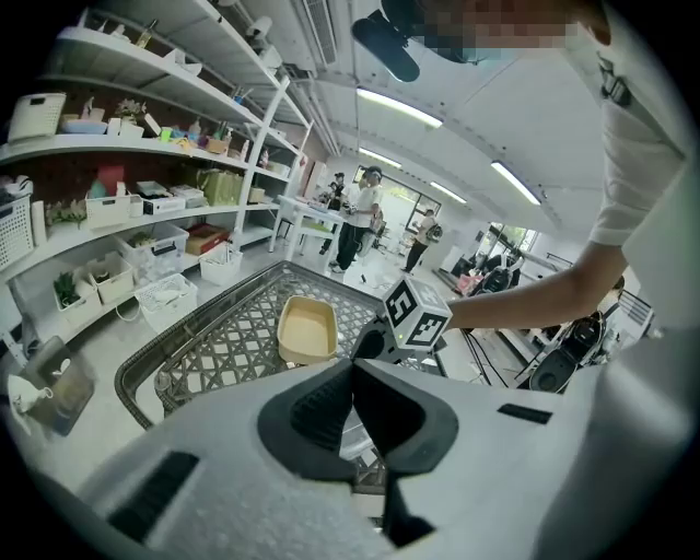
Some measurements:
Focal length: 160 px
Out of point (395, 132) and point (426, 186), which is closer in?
point (395, 132)
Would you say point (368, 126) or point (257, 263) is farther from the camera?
point (368, 126)
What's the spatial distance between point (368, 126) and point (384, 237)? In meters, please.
3.16
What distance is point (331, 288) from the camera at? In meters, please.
0.61
